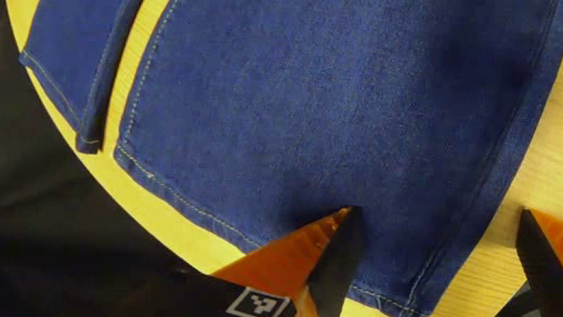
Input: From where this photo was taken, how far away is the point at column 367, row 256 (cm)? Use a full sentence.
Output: The point at column 367, row 256 appears at a camera distance of 15.9 centimeters.
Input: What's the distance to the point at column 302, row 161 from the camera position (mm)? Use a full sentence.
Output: Relative to the camera, the point at column 302, row 161 sits at a depth of 159 millimeters.
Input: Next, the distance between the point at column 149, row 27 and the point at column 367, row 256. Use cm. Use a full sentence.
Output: The point at column 149, row 27 and the point at column 367, row 256 sit about 18.6 centimeters from each other.
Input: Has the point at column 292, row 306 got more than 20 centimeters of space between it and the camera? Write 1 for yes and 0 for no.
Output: 0
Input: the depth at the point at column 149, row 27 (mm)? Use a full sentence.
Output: Seen from the camera, the point at column 149, row 27 lies at a depth of 192 millimeters.
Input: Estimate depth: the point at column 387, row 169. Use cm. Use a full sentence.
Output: The distance between the lens and the point at column 387, row 169 is 14.2 centimeters.
